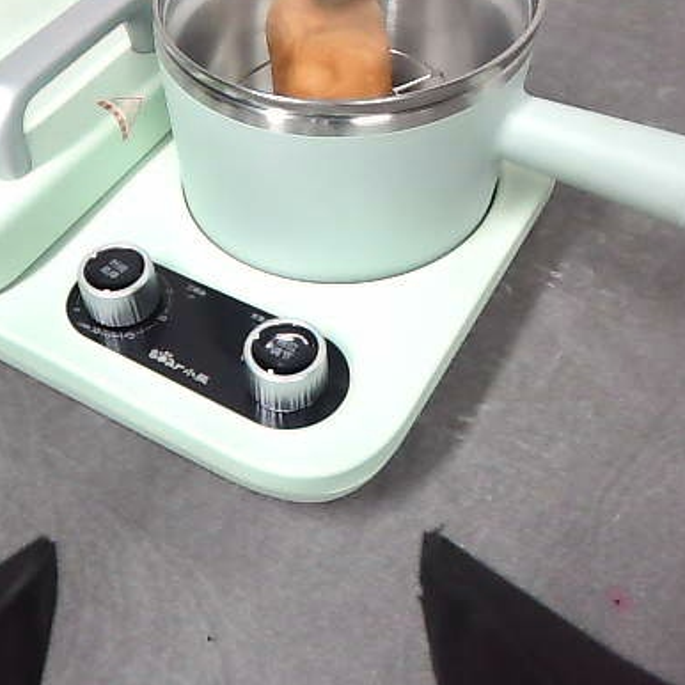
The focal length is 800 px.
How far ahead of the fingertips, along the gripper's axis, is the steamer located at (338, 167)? 206 mm
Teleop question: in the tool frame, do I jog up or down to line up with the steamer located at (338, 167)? up
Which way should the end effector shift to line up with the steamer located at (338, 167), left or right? right
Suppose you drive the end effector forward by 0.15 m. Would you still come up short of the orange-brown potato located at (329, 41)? yes
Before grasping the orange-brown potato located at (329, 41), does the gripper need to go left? no
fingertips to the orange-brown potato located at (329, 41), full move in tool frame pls right: 37 mm, up: 78 mm, forward: 247 mm
